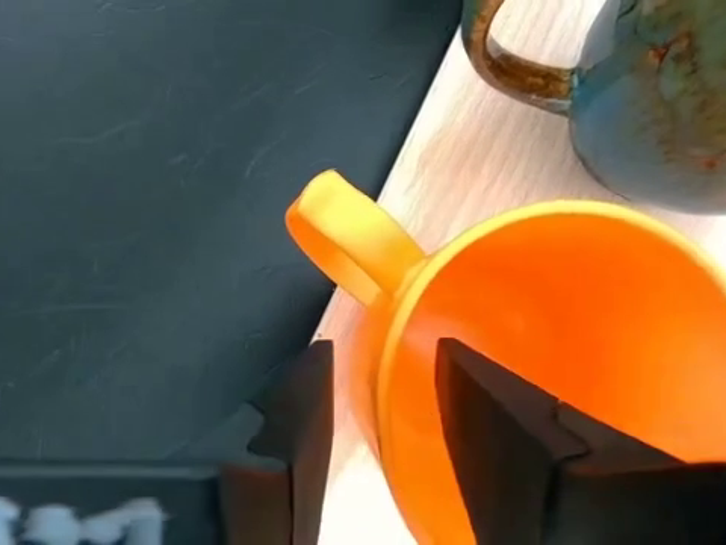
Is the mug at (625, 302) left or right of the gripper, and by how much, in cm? Maybe 7.0 centimeters to the right.
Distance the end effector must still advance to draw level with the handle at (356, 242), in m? Looks like 0.023 meters.
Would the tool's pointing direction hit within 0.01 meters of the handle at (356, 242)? no
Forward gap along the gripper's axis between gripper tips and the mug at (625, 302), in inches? Approx. 1.1 inches.
